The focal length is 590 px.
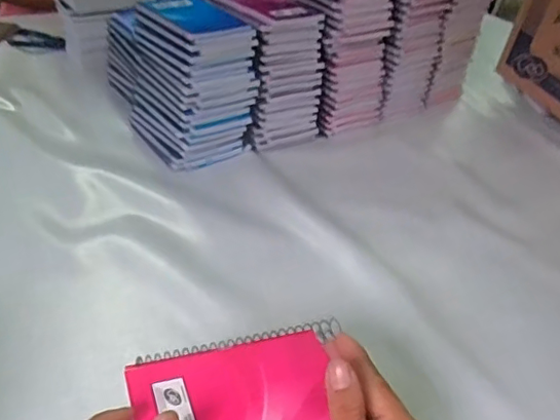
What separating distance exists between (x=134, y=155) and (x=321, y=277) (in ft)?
1.026

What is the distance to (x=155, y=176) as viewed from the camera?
2.344 ft

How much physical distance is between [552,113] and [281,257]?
532mm

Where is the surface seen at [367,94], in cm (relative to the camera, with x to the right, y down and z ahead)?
(12.0, -15.8, 81.5)

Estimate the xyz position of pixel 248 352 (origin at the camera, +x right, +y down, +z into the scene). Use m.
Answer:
(-0.021, 0.095, 0.389)

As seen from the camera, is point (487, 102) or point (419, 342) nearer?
point (419, 342)

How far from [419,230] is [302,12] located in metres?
0.309

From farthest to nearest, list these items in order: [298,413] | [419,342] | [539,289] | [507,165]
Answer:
[507,165]
[539,289]
[419,342]
[298,413]

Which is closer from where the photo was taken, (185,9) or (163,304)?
(163,304)

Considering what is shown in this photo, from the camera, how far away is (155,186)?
698 mm

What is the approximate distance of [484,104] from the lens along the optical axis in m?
0.964

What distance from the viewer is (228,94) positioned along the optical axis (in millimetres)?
702

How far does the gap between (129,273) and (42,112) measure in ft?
1.131

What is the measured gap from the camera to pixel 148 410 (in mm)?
340

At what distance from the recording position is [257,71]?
710 mm

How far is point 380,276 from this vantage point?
57.9 centimetres

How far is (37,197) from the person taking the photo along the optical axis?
0.659 m

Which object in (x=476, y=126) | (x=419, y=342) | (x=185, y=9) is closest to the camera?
(x=419, y=342)

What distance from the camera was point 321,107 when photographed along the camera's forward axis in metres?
0.787

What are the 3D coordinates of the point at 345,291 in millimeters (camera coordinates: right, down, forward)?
(63, 77, 561)

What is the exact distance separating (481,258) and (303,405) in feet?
1.071

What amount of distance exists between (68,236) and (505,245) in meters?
0.464

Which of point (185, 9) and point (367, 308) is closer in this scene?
point (367, 308)
